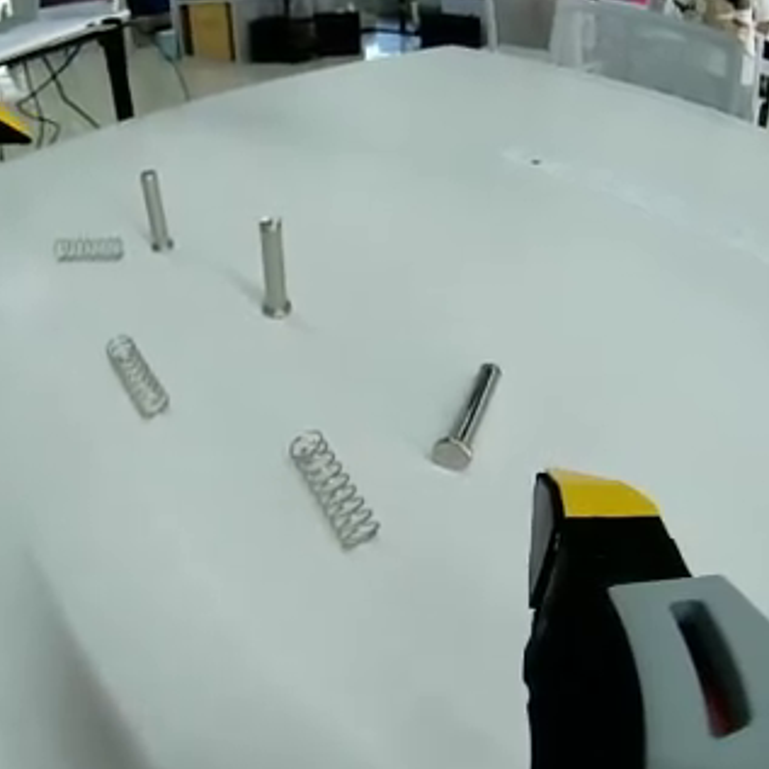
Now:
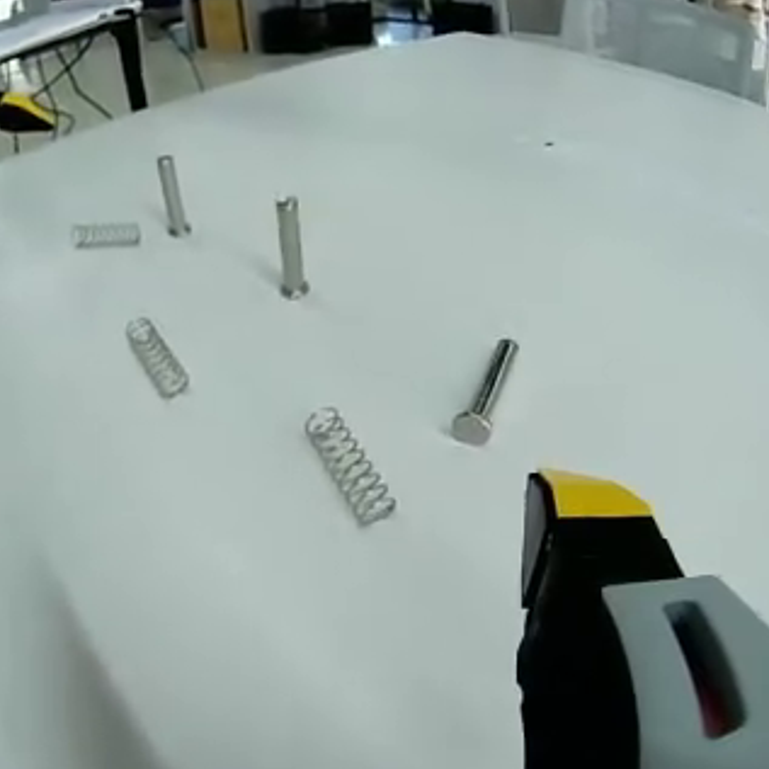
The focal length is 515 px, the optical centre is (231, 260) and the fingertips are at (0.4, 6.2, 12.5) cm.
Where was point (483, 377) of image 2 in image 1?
[465, 402]
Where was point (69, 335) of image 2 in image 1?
[49, 351]
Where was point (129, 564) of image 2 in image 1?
[115, 579]
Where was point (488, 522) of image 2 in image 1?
[470, 549]
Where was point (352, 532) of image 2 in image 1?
[336, 555]
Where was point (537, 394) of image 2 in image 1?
[519, 418]
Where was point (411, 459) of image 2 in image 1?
[392, 484]
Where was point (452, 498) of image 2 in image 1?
[434, 523]
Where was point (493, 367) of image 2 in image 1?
[475, 392]
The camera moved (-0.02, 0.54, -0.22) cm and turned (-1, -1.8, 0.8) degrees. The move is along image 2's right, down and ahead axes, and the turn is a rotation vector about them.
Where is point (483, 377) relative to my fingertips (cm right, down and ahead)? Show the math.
In image 1: (465, 402)
Lens distortion: too large to triangulate
Depth ~ 21.5 cm
Right of the camera ~ 11.8 cm
Down from the camera ~ 5.5 cm
From the fingertips = (right, down, depth) - fingertips = (11.8, 5.5, 21.5) - (0.4, 6.2, 12.5) = (11.4, -0.7, 9.0) cm
Between the fingers? no
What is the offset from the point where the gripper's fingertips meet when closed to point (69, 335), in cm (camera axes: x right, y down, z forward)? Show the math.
In image 1: (49, 351)
Lens distortion: small
With the camera's turn undone = (49, 351) rotated by (1, 1.8, -0.8) degrees = (69, 343)
Parallax in y = 343 - 335 = 8 px, too small to triangulate
Depth ~ 28.8 cm
Right of the camera ~ -9.5 cm
Down from the camera ~ 4.4 cm
From the fingertips = (right, down, depth) - fingertips = (-9.5, 4.4, 28.8) - (0.4, 6.2, 12.5) = (-9.9, -1.8, 16.3) cm
Between the fingers? no
